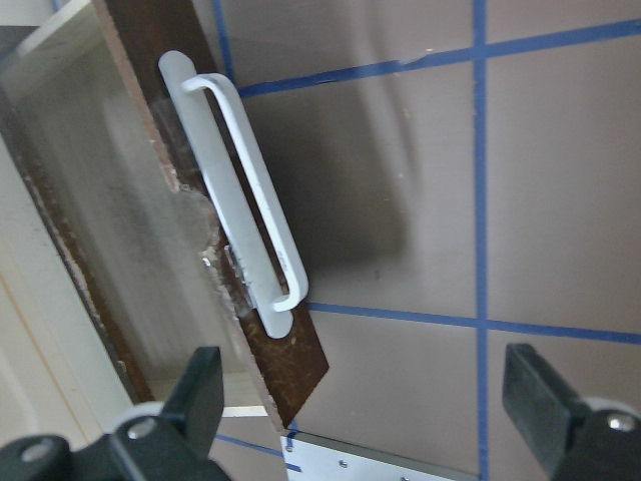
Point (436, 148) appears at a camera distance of 15.4 inches.
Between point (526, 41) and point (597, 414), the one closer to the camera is point (597, 414).
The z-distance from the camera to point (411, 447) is 20.9 inches.
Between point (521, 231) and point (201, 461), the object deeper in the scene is point (521, 231).
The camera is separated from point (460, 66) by 14.2 inches.
